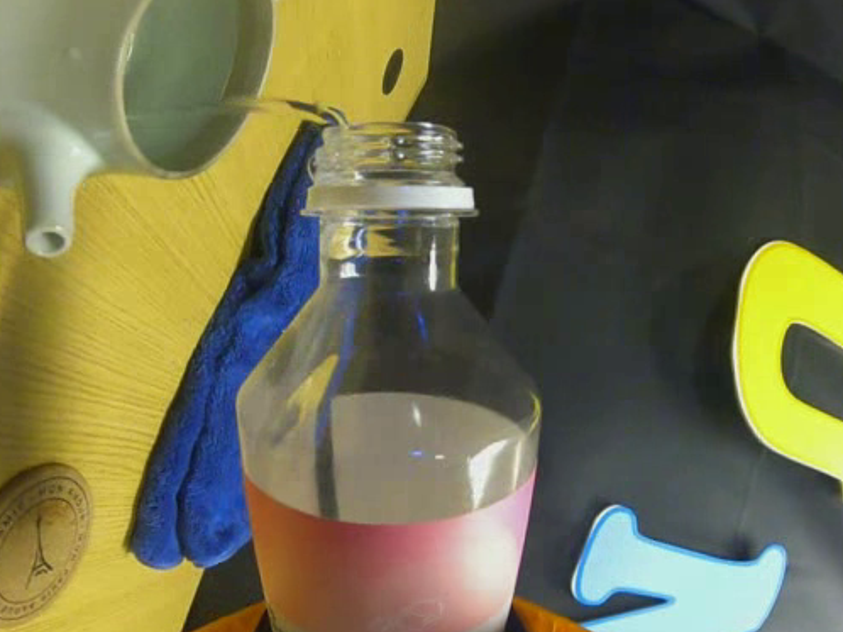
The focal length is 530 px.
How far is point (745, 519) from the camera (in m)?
0.48
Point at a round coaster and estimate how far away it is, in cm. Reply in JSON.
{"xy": [22, 548], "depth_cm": 19.5}
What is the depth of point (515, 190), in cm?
57.5
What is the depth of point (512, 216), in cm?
57.5
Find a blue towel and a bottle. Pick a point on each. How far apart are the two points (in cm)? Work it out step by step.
Blue towel: pixel (188, 509), depth ≈ 32.8 cm
Bottle: pixel (385, 395), depth ≈ 9.0 cm
Gap in the image plane ≈ 16.3 cm
Depth gap = 32.8 - 9.0 = 23.8 cm
Total distance = sqrt(gap in the image plane^2 + depth gap^2) = sqrt(16.3^2 + 23.8^2) = 28.8 cm
